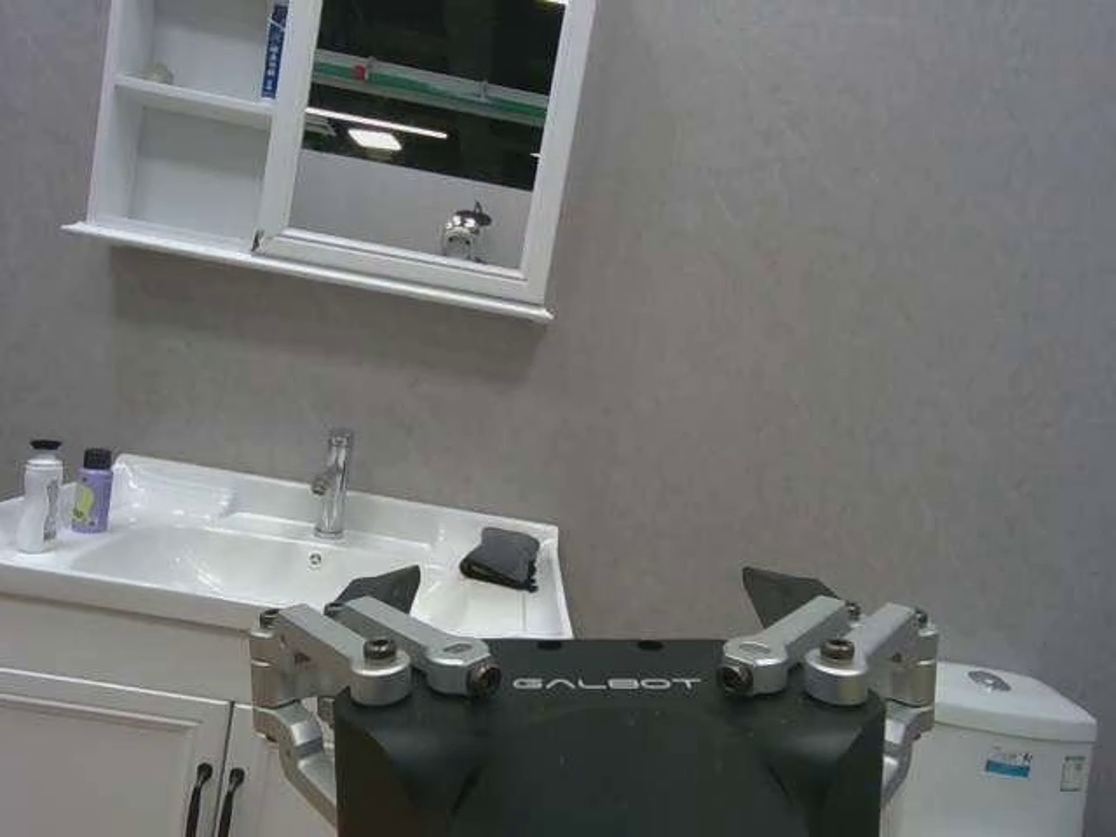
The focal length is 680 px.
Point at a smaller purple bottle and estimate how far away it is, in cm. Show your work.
Position in the image: (95, 492)
Opposite edges: (88, 533), (99, 448)
Size in the image = sqrt((99 - 88)**2 + (533 - 448)**2) = 86 px
Actual size ~ 12.7 cm
Depth = focal length * actual size / size in the image = 680 * 12.7 / 86 = 100.4 cm
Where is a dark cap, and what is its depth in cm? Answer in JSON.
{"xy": [46, 445], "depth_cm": 85.1}
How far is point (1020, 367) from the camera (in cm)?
124.5
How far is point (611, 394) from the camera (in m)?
1.23
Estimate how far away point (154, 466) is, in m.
1.18
